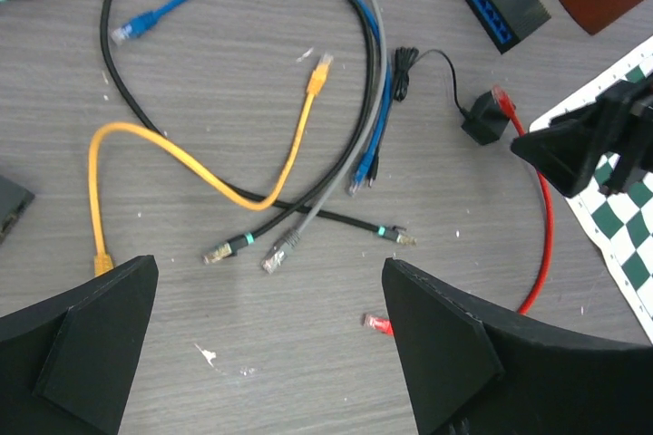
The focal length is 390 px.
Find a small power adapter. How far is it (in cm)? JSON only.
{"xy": [485, 124], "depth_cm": 40.9}
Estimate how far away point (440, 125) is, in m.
0.422
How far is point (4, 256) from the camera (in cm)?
28.6
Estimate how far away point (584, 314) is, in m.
0.445
